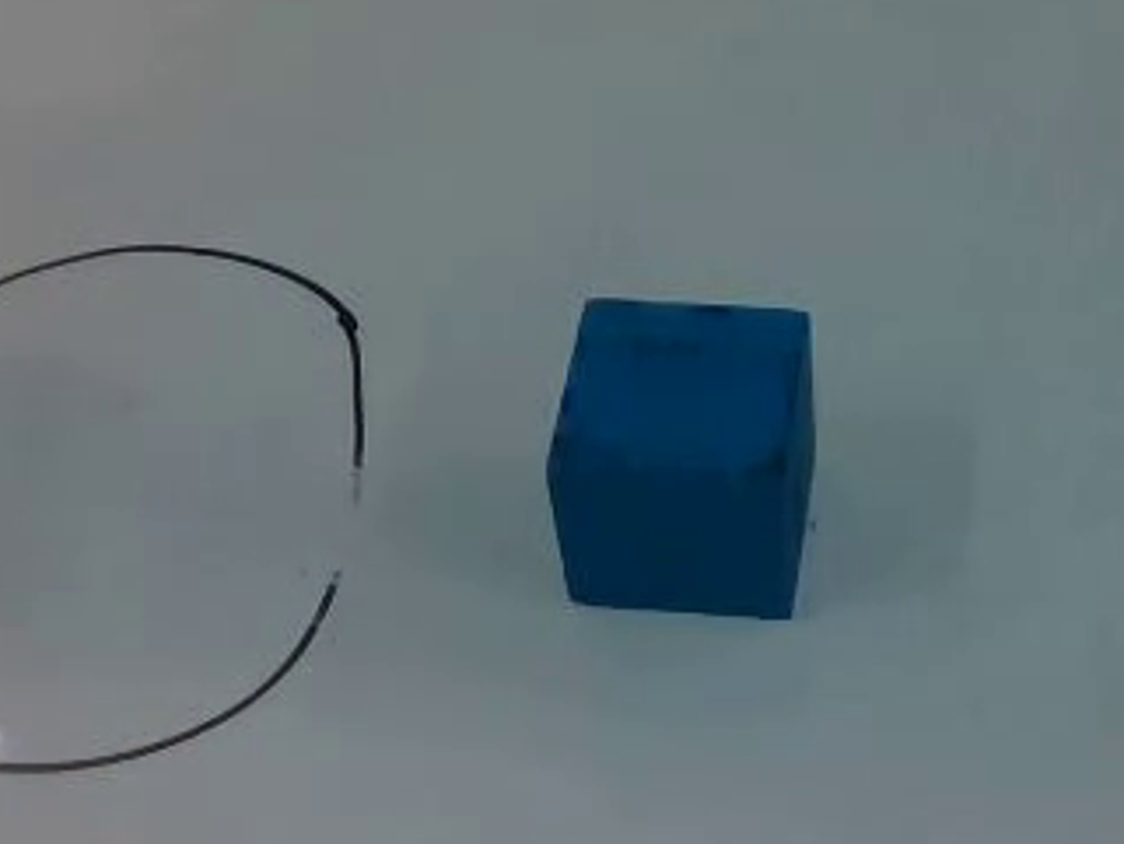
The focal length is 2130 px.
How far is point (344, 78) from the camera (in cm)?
59.8
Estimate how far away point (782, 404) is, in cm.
44.5
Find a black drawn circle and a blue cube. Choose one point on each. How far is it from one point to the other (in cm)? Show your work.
Black drawn circle: at (190, 250), depth: about 55.6 cm
Blue cube: at (681, 467), depth: about 43.5 cm
Gap across the image: about 14.6 cm
Depth gap = 55.6 - 43.5 = 12.1 cm
Distance = sqrt(gap across the image^2 + depth gap^2) = sqrt(14.6^2 + 12.1^2) = 19.0 cm
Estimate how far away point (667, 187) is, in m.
0.56
